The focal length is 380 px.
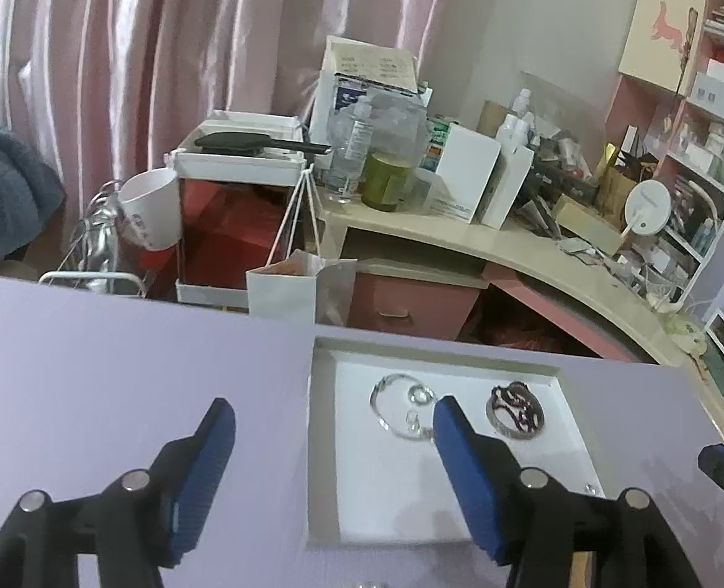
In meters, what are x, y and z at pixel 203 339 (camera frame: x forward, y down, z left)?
(0.339, 0.043, 0.150)

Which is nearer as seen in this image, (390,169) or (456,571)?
(456,571)

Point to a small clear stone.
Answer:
(590, 488)

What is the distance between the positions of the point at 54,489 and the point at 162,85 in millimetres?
845

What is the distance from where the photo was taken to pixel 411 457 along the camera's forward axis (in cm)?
29.6

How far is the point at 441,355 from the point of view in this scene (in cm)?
37.6

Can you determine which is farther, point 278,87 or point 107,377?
point 278,87

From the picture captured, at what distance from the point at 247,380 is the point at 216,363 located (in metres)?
0.03

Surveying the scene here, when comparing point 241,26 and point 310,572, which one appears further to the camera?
point 241,26

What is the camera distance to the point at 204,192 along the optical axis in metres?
0.66

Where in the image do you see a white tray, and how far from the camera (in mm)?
(325, 439), 288 mm

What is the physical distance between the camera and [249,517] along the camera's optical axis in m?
0.22

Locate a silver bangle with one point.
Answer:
(516, 410)

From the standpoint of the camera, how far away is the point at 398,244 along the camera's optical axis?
2.561 feet

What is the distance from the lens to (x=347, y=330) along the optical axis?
0.41 m

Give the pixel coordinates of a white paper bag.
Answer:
[299, 291]

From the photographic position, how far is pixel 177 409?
272mm

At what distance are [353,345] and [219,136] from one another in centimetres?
49.3

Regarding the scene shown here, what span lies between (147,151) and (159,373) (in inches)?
29.17

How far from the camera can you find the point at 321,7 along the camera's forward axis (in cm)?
72.3

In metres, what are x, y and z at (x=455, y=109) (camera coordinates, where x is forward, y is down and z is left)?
(0.948, -0.510, -0.264)
